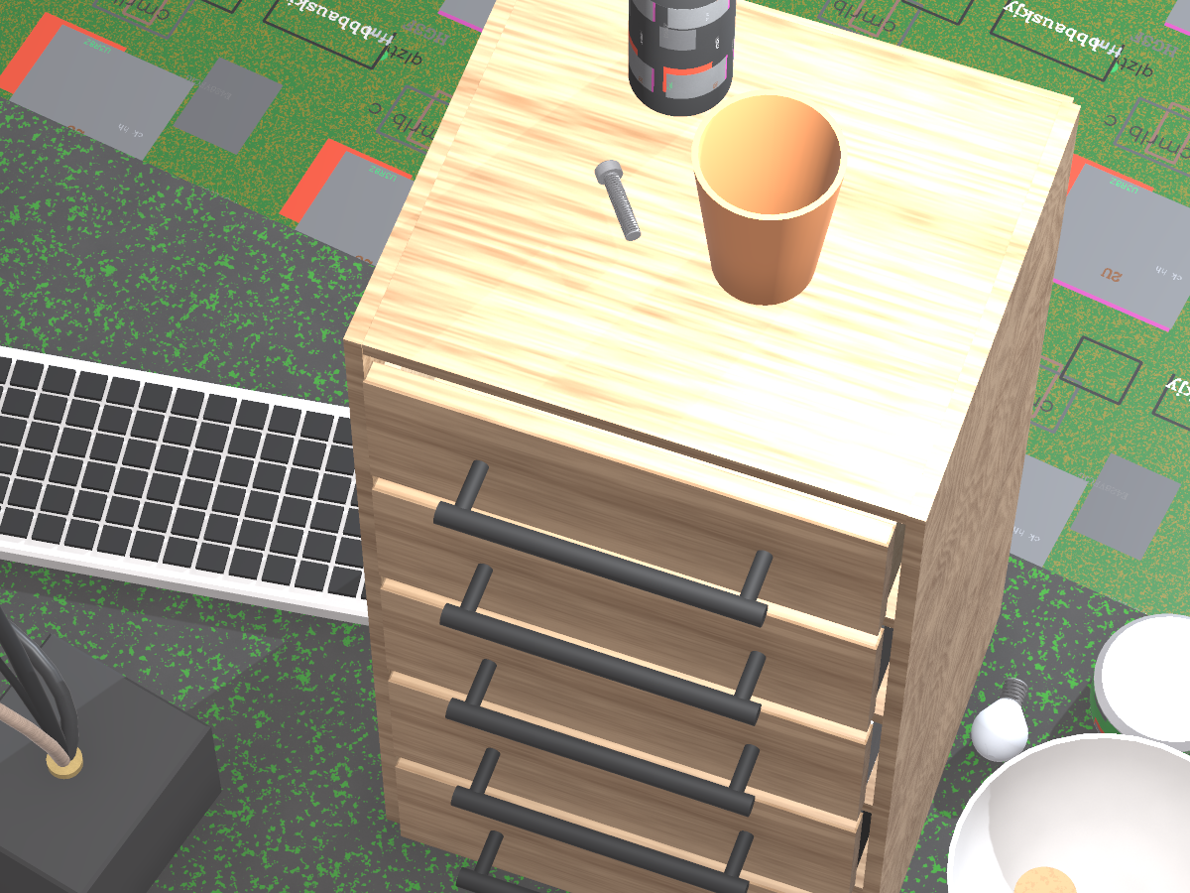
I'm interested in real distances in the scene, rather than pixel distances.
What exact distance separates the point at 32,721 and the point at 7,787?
0.04 m

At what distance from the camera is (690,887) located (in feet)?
8.19

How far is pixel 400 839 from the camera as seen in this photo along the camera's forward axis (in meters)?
2.59

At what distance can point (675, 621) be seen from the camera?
2244 mm

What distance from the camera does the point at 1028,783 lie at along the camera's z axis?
2.56 metres

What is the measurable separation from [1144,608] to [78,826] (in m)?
1.22

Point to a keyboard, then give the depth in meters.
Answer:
[179, 485], 2.680 meters

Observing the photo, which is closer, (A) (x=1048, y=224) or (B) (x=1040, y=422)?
(A) (x=1048, y=224)

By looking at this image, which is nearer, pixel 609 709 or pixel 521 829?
pixel 609 709

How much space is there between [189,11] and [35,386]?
1104 mm

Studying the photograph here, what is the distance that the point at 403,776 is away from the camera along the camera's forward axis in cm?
250.7

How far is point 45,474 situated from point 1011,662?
1.822 feet

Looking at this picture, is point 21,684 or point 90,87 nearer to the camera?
point 21,684

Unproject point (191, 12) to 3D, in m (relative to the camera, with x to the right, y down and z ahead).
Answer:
(-0.321, -0.346, 3.768)

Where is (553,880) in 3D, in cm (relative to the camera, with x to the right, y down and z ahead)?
(-2.2, 23.4, 255.3)

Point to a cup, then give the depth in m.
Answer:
(767, 191), 2.162 m

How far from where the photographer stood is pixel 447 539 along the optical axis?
2255mm

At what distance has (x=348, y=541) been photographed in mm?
2659

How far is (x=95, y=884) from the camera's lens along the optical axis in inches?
97.91
